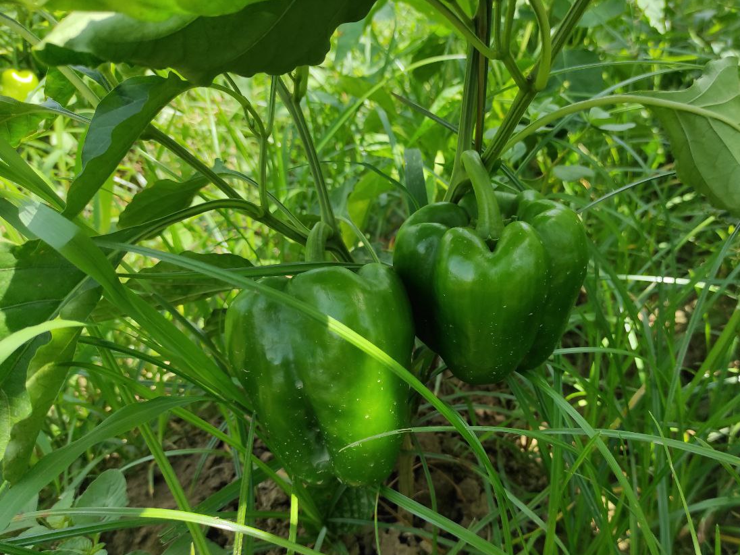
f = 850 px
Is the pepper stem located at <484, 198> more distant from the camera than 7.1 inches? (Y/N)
Y
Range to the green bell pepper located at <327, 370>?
14.2 inches
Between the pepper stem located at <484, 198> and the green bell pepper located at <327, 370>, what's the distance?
4.1 inches
